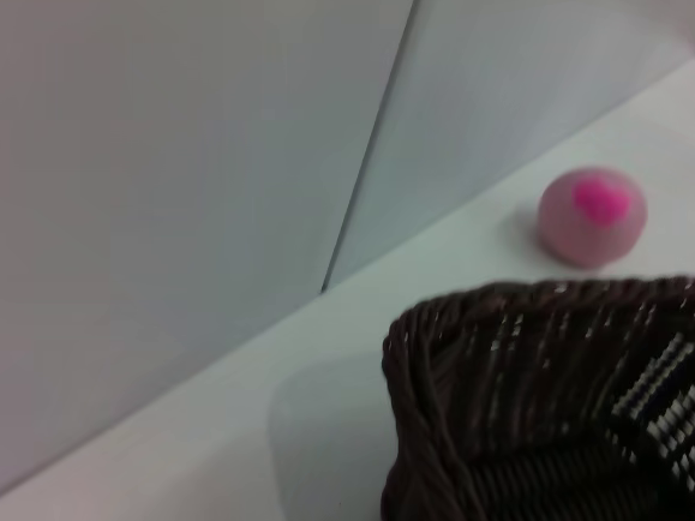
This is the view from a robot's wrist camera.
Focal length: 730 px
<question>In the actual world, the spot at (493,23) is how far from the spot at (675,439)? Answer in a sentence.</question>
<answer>A string stretched from the spot at (493,23) to the spot at (675,439) would measure 22.7 centimetres.</answer>
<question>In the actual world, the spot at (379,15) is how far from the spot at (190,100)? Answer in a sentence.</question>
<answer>A string stretched from the spot at (379,15) to the spot at (190,100) would measure 9.3 centimetres.</answer>
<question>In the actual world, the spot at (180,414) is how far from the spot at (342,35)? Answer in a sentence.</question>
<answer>A string stretched from the spot at (180,414) to the spot at (342,35) would measure 19.0 centimetres.</answer>
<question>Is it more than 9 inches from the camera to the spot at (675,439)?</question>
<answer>Yes</answer>
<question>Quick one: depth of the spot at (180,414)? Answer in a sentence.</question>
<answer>The spot at (180,414) appears at a camera distance of 34.8 centimetres.</answer>
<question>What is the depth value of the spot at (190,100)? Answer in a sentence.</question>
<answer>From the lens, the spot at (190,100) is about 23.8 centimetres away.</answer>
